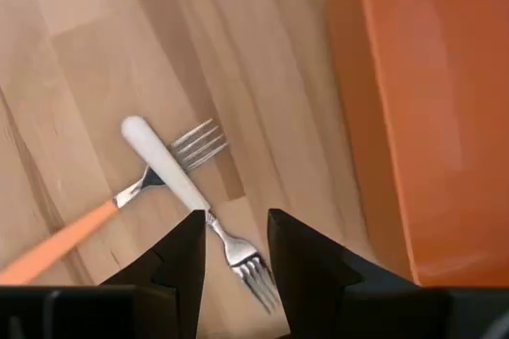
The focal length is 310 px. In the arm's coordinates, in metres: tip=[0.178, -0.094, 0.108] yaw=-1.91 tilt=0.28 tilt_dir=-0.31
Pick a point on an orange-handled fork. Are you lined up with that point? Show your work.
Orange-handled fork: pixel (63, 239)
Where the gripper would land: (226, 179)
Gap right in the picture ≈ -0.120 m
Gap up in the picture ≈ -0.044 m
Picture right, in the arm's axes = (cos(yaw), sin(yaw)) = (cos(-1.91), sin(-1.91)) = (-0.333, -0.943)
Picture up, in the arm's axes = (-sin(yaw), cos(yaw)) = (0.943, -0.333)
Move = gap right × picture right + gap up × picture up = -0.120 × (-0.333, -0.943) + (-0.044) × (0.943, -0.333) = (-0.002, 0.128) m
New position = tip + move = (0.178, -0.094) + (-0.002, 0.128) = (0.176, 0.034) m
Distance to move = √((-0.002)² + 0.128²) = 0.128 m
Lined up (within 0.02 m)? 0.128 ≥ 0.02, so no
